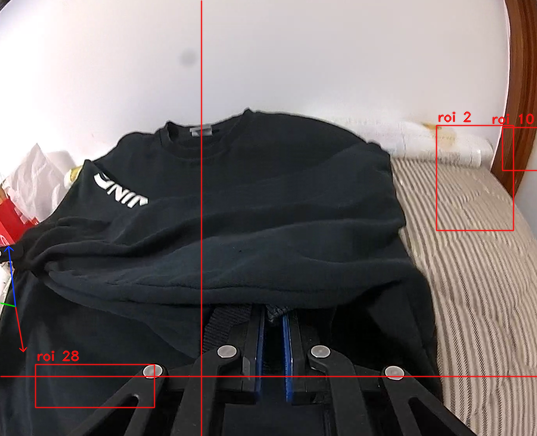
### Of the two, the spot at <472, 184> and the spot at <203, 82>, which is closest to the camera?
the spot at <472, 184>

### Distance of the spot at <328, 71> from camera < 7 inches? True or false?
false

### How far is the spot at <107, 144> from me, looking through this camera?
17 inches

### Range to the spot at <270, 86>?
14 inches

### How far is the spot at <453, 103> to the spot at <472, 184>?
6 inches

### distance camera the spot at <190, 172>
13 inches

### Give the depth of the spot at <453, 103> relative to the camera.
11 inches

